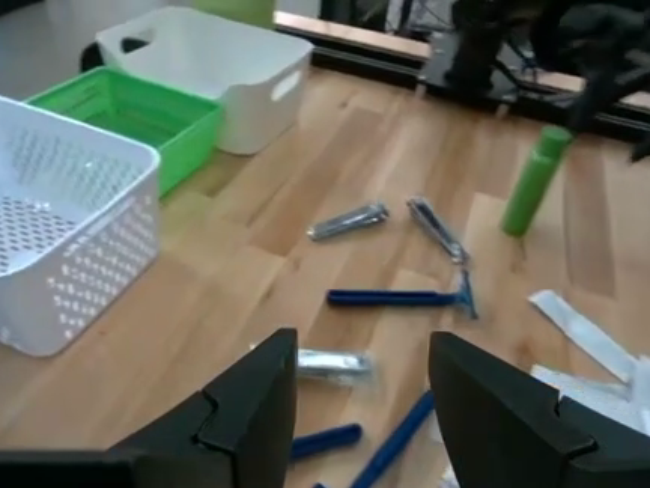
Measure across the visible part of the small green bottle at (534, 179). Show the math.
True size: about 9.9 cm
Edge pixels: (508, 234), (560, 129)
Apparent size = sqrt((560 - 508)^2 + (234 - 129)^2) = 117 px
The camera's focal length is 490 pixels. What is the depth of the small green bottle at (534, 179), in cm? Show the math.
Depth = focal length * true size / apparent size = 490 * 9.9 / 117 = 41.5 cm
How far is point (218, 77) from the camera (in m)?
0.592
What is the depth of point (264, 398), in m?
0.073
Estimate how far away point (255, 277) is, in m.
0.381
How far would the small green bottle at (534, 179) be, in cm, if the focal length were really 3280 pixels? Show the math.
Depth = focal length * true size / apparent size = 3280 * 9.9 / 117 = 277.5 cm
